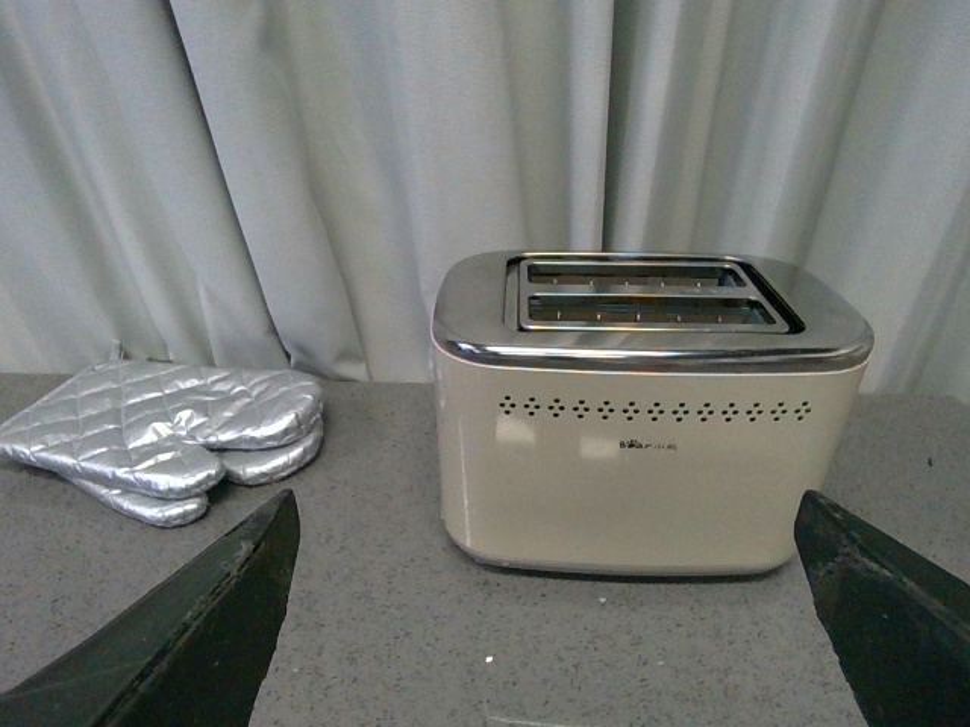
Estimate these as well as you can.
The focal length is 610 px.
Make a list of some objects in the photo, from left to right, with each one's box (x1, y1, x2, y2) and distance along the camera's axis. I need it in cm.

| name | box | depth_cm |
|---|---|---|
| white curtain | [0, 0, 970, 398] | 50.4 |
| silver oven mitt | [0, 360, 323, 524] | 48.7 |
| cream toaster | [432, 251, 873, 576] | 32.8 |

